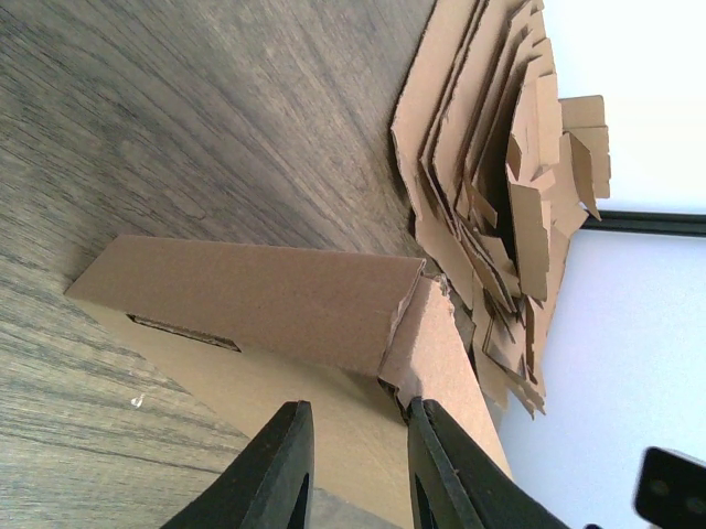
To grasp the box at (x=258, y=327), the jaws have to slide left.
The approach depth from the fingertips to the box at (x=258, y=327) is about 0.015 metres.
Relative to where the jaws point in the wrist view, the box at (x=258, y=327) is 0.016 metres up.
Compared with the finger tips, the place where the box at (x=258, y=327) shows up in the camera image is higher.
